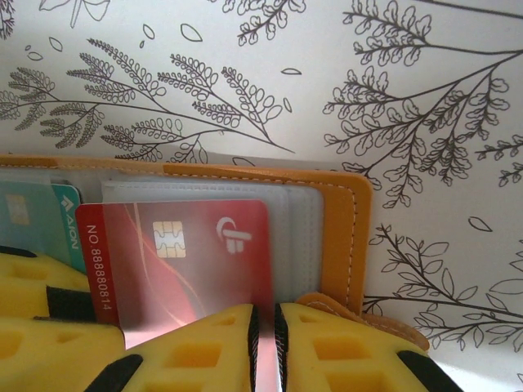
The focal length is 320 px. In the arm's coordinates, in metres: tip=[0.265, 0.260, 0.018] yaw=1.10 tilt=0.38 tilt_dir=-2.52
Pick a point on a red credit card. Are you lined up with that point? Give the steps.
Red credit card: pixel (169, 263)
Where the gripper would land: (267, 317)
Error right in the picture ≈ -0.027 m
Error up in the picture ≈ 0.017 m
Picture right, in the arm's axes = (cos(yaw), sin(yaw)) = (cos(1.10), sin(1.10)) = (0.454, 0.891)
Picture up, in the arm's axes = (-sin(yaw), cos(yaw)) = (-0.891, 0.454)
Move = error right * picture right + error up * picture up = -0.027 * (0.454, 0.891) + 0.017 * (-0.891, 0.454) = (-0.027, -0.016) m
New position = tip + move = (0.265, 0.260) + (-0.027, -0.016) = (0.238, 0.244) m
Length of the move = sqrt((-0.027)^2 + (-0.016)^2) = 0.031 m
Lined up (within 0.02 m)? 0.031 >= 0.02, so no
